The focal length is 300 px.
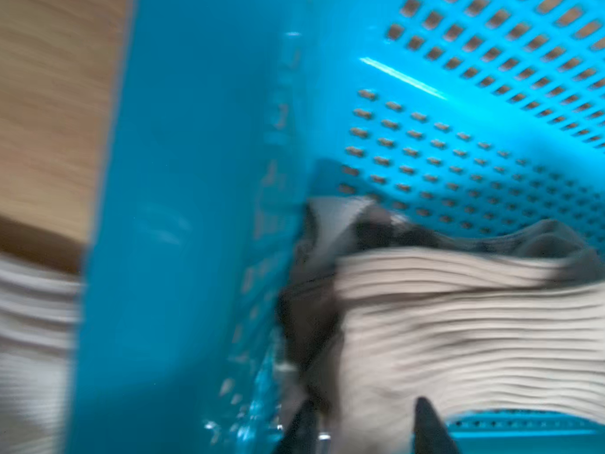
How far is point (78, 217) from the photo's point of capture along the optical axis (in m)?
0.14

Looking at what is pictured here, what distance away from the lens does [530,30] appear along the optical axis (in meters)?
0.10

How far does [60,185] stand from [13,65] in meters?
0.04

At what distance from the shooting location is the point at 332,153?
0.484 ft

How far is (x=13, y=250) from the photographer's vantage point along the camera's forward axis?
133mm

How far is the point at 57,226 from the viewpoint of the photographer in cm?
13.4

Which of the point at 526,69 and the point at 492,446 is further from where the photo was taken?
the point at 492,446

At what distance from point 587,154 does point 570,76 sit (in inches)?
3.08

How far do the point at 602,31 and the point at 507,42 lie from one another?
3.2 centimetres

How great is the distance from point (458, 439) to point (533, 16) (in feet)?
0.74

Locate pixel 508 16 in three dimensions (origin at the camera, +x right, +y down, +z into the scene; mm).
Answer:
(78, -75, 103)

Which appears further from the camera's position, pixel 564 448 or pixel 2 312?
pixel 564 448

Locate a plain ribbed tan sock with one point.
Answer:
(499, 333)

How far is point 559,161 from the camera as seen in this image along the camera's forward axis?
0.16 m

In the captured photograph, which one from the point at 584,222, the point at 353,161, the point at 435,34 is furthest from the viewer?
the point at 584,222

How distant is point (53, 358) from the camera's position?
0.13m

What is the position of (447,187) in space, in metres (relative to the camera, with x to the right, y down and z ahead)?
(0.083, -0.021, 0.159)

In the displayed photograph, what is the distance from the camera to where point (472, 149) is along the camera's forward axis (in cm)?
15.5
